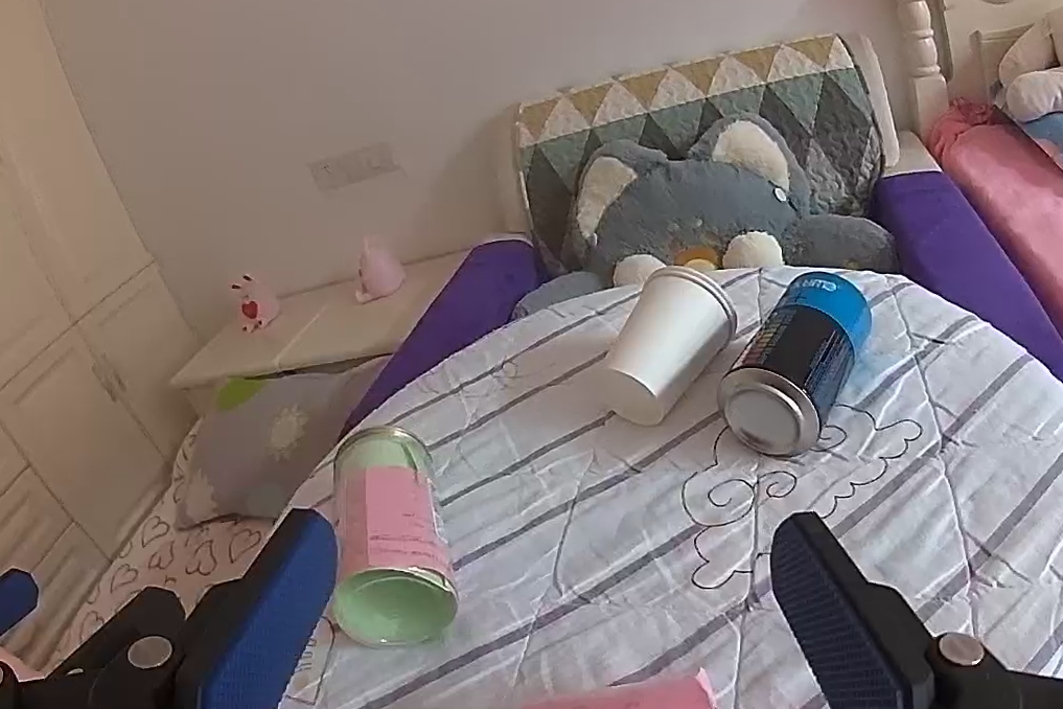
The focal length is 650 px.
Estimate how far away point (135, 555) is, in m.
1.275
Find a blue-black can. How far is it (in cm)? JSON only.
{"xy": [780, 391], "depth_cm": 33.3}
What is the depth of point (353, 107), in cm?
143.8
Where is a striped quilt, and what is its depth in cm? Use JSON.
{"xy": [605, 542], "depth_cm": 35.4}
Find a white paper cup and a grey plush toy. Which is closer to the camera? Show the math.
White paper cup: pixel (680, 325), depth ≈ 42.3 cm
Grey plush toy: pixel (733, 202), depth ≈ 97.7 cm
Depths: 42.3 < 97.7
Answer: white paper cup
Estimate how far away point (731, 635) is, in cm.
27.4
